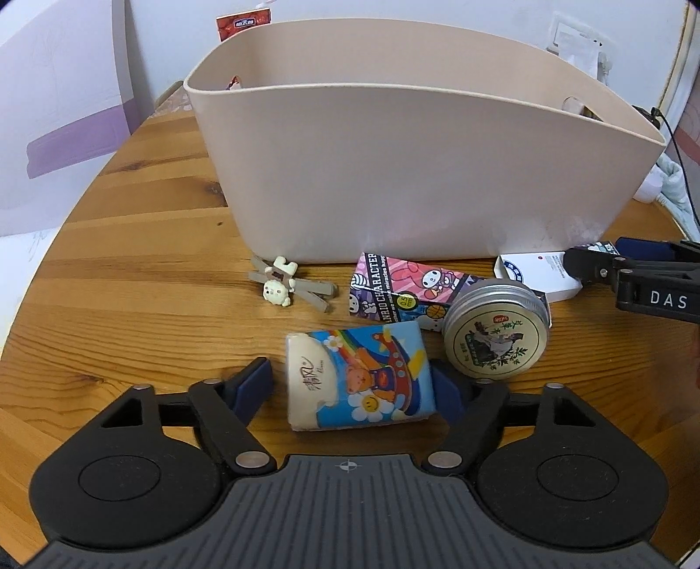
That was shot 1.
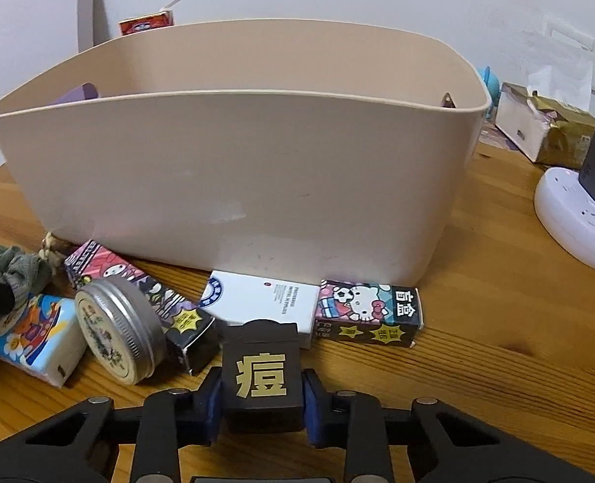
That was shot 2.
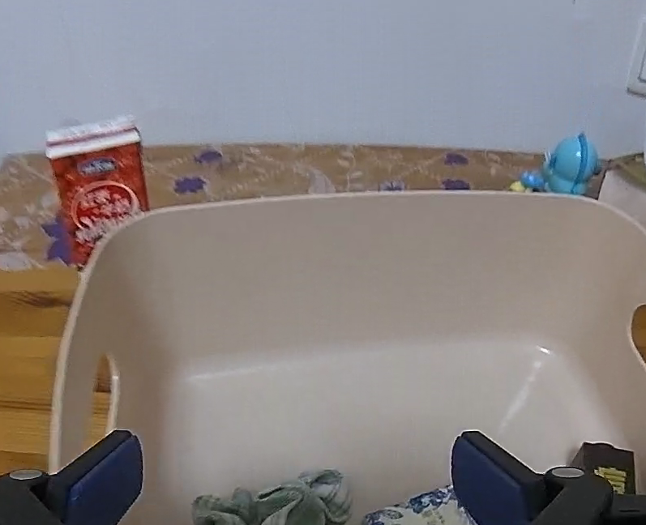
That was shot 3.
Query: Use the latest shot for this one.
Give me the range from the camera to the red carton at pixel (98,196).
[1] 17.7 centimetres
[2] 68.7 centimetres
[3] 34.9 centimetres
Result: 3
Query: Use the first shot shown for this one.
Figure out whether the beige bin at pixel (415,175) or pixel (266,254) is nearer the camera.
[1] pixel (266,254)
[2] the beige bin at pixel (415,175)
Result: 2
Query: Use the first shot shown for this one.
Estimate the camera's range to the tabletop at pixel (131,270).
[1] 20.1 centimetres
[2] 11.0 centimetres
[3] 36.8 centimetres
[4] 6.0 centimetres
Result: 1
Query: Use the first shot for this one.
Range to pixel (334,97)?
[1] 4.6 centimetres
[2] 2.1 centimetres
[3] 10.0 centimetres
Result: 3
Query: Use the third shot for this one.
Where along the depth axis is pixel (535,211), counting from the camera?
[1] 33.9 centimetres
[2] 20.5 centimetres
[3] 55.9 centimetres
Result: 1
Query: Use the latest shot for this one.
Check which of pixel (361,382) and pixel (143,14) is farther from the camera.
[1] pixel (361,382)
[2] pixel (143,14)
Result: 2
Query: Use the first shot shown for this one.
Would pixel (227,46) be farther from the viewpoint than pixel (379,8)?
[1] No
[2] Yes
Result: 1
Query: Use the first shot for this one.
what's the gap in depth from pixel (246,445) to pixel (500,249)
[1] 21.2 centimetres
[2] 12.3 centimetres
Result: 2
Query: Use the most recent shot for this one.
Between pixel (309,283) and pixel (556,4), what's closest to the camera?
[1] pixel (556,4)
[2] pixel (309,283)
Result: 2
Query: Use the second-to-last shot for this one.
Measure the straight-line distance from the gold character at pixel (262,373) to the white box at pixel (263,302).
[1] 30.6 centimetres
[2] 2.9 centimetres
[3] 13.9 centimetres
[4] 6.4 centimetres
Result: 4
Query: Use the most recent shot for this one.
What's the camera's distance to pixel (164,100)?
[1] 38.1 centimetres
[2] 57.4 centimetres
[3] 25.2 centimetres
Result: 2
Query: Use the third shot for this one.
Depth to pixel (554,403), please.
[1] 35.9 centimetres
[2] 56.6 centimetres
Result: 1
